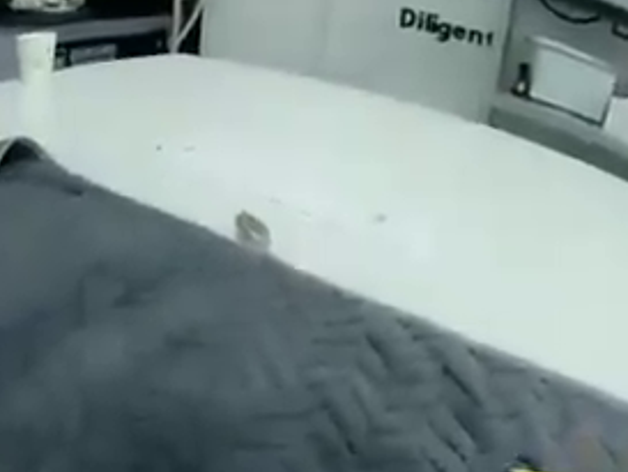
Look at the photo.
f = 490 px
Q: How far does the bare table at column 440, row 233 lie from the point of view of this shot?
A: 40.0 cm
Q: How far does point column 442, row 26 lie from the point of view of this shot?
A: 236.2 cm
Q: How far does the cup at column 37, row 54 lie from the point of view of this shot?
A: 67.3 cm
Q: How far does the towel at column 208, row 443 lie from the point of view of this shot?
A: 17.4 cm
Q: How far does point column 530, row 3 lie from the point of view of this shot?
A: 211.9 cm
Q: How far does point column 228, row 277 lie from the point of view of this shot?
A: 27.8 cm
